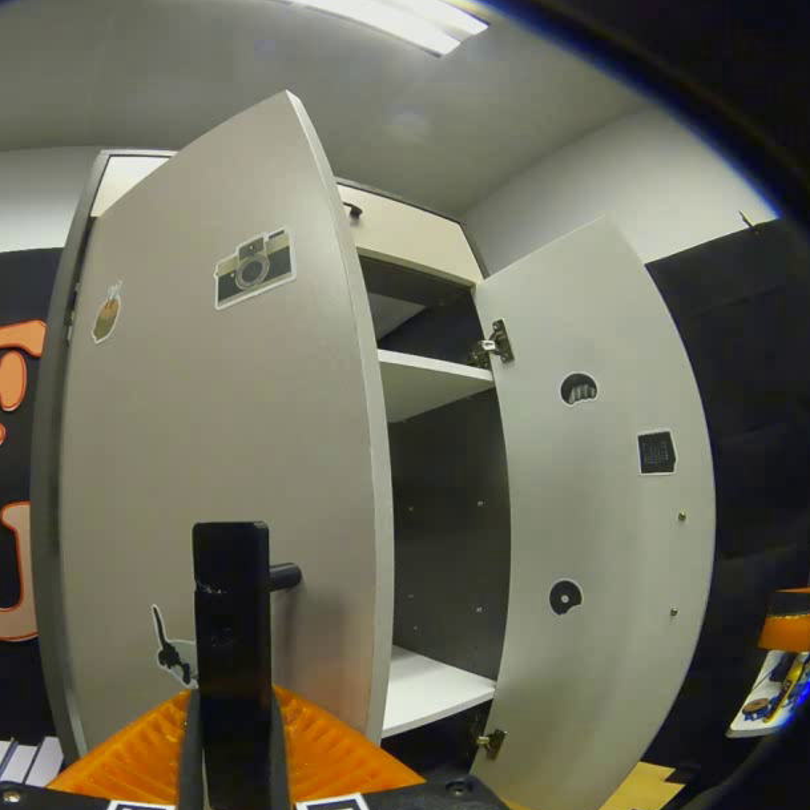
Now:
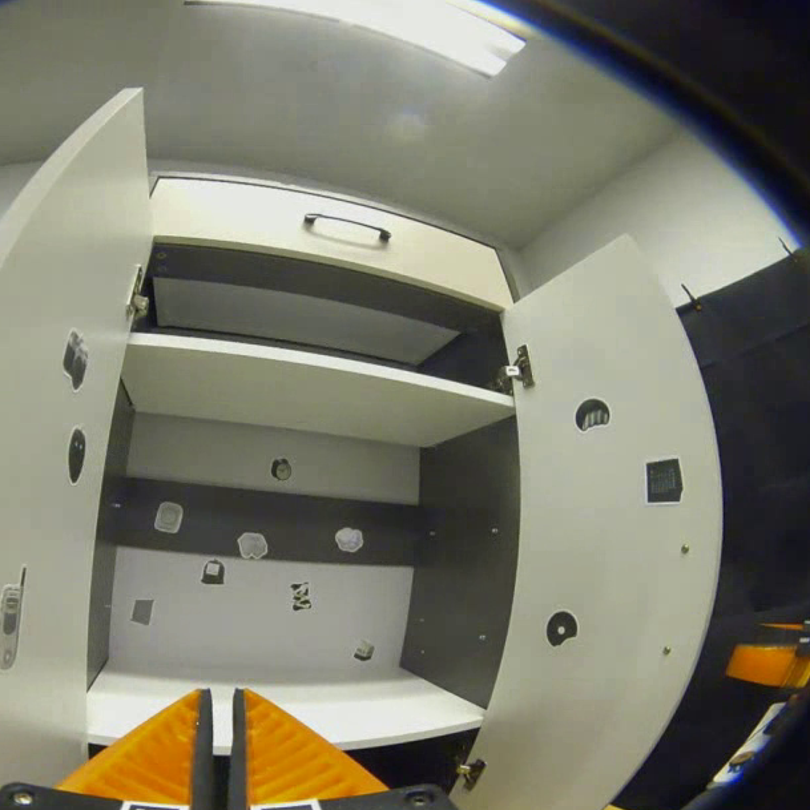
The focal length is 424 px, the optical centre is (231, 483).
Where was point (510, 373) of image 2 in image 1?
[486, 347]
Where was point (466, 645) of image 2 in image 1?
[462, 619]
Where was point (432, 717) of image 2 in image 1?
[443, 694]
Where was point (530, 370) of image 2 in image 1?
[508, 344]
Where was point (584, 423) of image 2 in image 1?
[570, 397]
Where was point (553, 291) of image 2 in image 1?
[529, 268]
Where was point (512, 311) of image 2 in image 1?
[484, 286]
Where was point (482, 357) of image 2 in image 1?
[451, 330]
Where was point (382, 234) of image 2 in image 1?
[353, 211]
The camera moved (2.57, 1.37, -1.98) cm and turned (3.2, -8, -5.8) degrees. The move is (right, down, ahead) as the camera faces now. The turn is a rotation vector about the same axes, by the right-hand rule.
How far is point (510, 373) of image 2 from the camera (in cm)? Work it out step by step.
In image 1: (486, 347)
Lens distortion: too large to triangulate
Estimated depth ≈ 23.9 cm
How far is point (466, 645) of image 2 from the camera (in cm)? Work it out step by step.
In image 1: (462, 619)
Lens distortion: too large to triangulate
Estimated depth ≈ 26.8 cm
